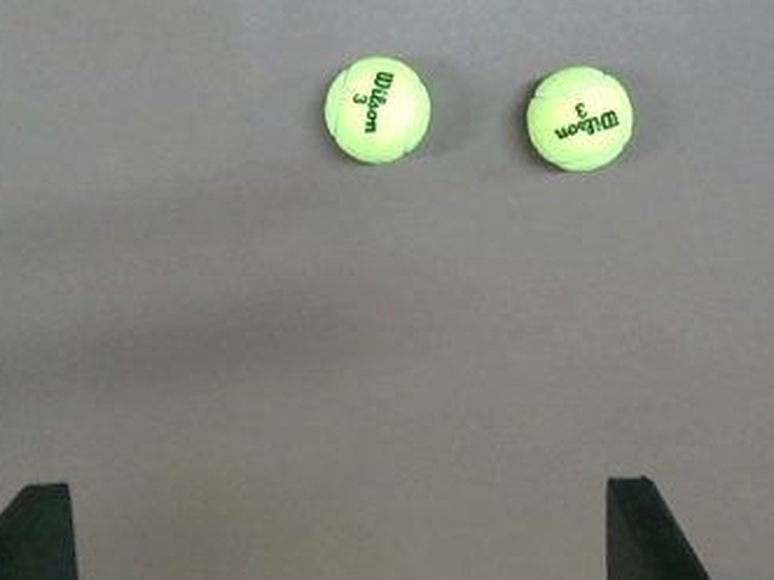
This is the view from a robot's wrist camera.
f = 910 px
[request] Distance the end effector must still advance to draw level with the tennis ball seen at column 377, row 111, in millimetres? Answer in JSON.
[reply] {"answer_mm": 412}
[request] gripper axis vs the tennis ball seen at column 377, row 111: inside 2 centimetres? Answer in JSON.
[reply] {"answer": false}
